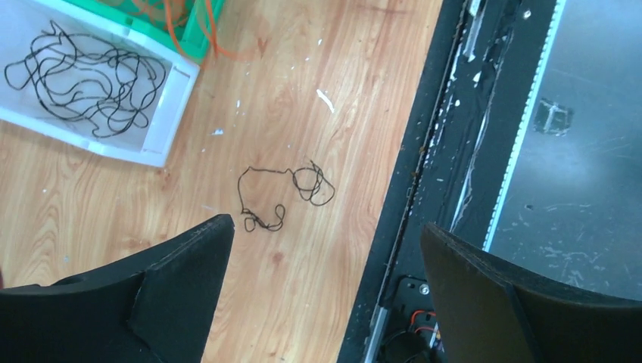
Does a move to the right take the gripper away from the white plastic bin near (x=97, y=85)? yes
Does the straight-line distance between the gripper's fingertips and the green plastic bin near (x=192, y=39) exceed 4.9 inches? yes
